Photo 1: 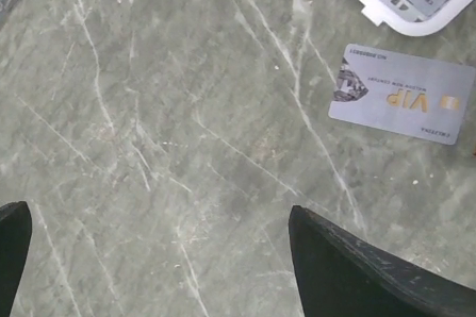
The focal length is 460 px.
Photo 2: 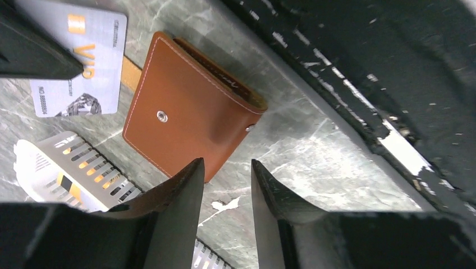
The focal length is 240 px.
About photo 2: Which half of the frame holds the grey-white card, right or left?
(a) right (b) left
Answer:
b
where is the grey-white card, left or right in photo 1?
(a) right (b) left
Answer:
a
